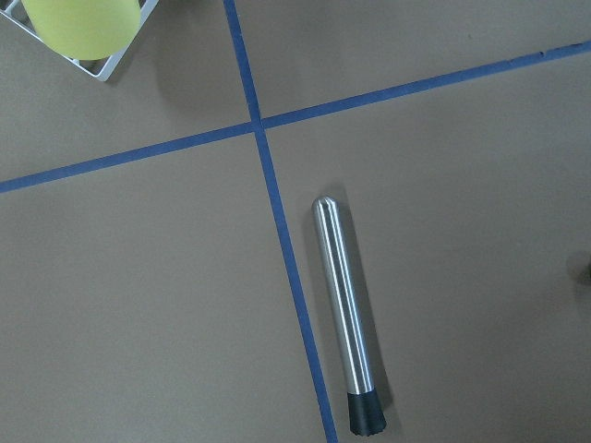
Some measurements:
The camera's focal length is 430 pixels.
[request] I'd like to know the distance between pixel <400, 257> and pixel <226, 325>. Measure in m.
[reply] Looks like 0.171 meters.
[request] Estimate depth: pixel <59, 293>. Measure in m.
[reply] About 0.397 meters from the camera.
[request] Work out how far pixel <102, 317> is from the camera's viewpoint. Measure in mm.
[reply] 397 millimeters.
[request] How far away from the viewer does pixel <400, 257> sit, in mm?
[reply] About 391 millimeters.
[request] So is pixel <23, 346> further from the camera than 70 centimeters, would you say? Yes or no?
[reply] No.
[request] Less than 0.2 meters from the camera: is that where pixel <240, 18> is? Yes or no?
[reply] No.
